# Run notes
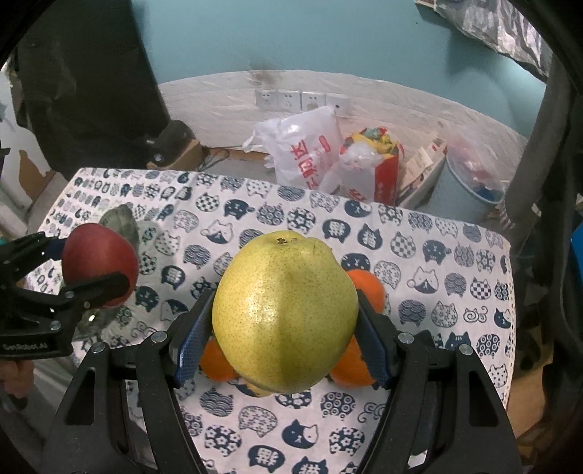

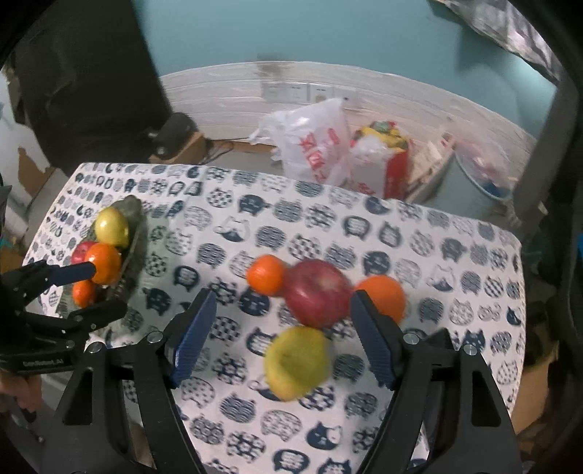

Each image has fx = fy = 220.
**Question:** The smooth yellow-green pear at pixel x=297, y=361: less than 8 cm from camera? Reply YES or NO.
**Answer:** NO.

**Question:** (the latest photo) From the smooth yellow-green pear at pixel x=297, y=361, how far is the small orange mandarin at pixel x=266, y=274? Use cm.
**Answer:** 9.8 cm.

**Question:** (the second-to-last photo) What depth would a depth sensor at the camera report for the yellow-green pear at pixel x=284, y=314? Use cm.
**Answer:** 7.7 cm.

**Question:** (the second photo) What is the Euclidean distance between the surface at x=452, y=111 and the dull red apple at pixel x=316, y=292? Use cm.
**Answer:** 73.4 cm.

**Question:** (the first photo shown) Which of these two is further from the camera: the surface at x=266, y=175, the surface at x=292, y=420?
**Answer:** The surface at x=266, y=175.

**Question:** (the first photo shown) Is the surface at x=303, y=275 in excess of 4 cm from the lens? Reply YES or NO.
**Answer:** YES.

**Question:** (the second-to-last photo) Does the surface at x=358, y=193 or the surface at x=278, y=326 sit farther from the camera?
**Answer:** The surface at x=358, y=193.

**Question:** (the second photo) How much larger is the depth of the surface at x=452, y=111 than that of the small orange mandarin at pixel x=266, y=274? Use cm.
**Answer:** 23.6 cm.

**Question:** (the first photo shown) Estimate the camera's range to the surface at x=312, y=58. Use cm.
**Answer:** 53.5 cm.

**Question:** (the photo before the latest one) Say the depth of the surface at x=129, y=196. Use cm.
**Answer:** 40.0 cm.

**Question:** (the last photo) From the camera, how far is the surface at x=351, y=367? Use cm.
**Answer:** 21.6 cm.

